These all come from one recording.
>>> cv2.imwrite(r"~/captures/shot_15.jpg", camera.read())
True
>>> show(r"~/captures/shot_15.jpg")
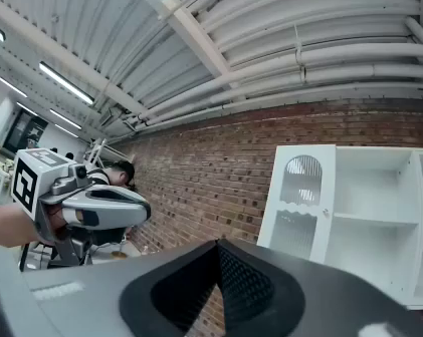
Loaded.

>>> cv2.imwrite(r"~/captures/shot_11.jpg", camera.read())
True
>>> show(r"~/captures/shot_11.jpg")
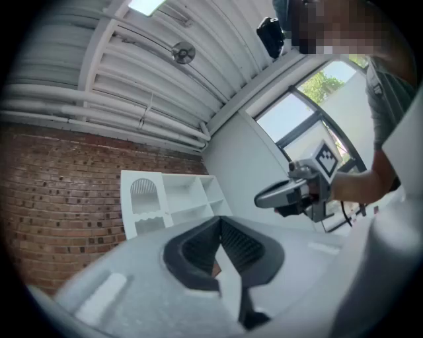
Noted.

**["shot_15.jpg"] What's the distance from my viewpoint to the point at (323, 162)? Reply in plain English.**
The depth of the point at (323, 162) is 2.0 feet.

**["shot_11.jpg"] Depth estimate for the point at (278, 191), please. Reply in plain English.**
The point at (278, 191) sits 0.5 feet from the camera.

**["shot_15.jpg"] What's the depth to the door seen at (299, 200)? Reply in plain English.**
The distance between the lens and the door seen at (299, 200) is 2.0 feet.

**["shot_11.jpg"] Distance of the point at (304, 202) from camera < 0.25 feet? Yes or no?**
No.

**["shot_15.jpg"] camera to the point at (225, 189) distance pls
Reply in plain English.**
The range from the camera to the point at (225, 189) is 4.3 feet.

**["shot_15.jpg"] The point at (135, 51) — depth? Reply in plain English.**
Looking through the camera, the point at (135, 51) is about 5.0 feet away.

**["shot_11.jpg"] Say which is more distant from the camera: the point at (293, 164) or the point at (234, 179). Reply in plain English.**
Out of the point at (293, 164) and the point at (234, 179), the one further from the camera is the point at (234, 179).

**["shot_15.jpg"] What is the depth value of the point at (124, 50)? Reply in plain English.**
The scene depth at the point at (124, 50) is 5.1 feet.

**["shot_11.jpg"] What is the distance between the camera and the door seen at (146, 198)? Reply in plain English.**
The image puts the door seen at (146, 198) at a depth of 1.9 feet.

